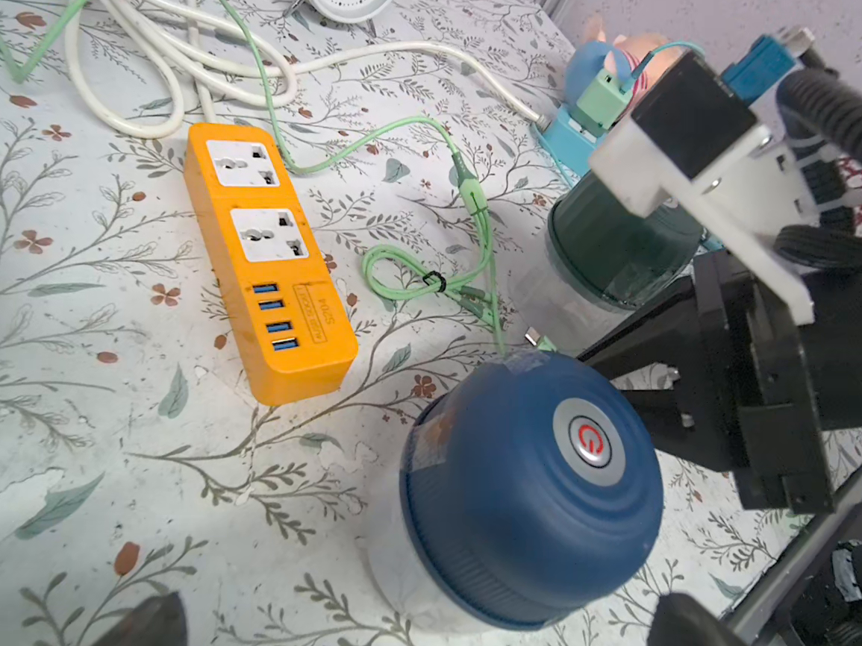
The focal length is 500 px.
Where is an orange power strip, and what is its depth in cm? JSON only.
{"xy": [294, 333], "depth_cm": 23.7}
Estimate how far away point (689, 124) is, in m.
0.17
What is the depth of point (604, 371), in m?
0.22
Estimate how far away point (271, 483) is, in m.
0.23
